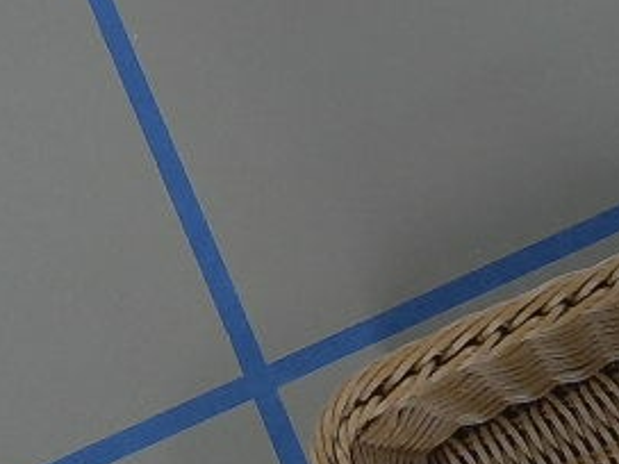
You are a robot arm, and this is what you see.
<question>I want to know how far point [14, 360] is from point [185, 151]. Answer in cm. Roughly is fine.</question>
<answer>Approximately 11 centimeters</answer>
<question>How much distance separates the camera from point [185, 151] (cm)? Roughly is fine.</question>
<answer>Approximately 46 centimeters</answer>
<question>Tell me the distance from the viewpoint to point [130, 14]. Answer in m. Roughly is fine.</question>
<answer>Approximately 0.47 meters</answer>
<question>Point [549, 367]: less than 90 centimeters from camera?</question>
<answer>Yes</answer>
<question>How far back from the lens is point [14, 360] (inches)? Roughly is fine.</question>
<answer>Approximately 18 inches</answer>
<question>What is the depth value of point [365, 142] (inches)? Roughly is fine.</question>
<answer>Approximately 18 inches</answer>
